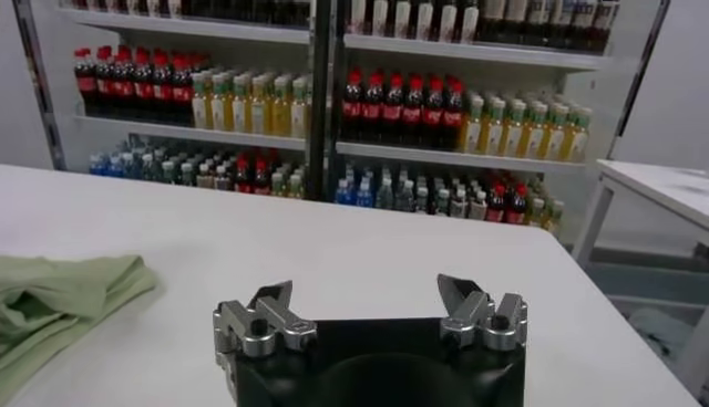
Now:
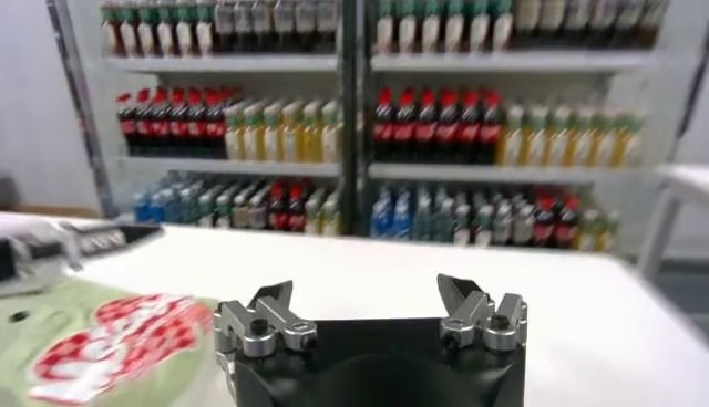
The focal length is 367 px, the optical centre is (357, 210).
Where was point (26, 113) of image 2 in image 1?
out of view
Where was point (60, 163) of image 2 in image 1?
[3, 119]
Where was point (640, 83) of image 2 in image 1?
[590, 84]
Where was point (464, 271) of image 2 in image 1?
[417, 237]
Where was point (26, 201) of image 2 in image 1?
out of view
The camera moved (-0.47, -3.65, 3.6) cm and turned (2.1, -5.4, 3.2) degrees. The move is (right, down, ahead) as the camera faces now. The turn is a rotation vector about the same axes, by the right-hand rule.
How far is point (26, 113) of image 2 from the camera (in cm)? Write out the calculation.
In image 1: out of view, so can't triangulate
Depth ~ 206.4 cm
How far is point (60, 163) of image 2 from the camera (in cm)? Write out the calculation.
In image 1: (3, 119)
Lens distortion: small
Without the rotation = (3, 119) rotated by (-2.1, 5.4, -3.2) degrees = (63, 157)
Parallax in y = 157 - 163 = -6 px, too small to triangulate
Depth ~ 215.4 cm
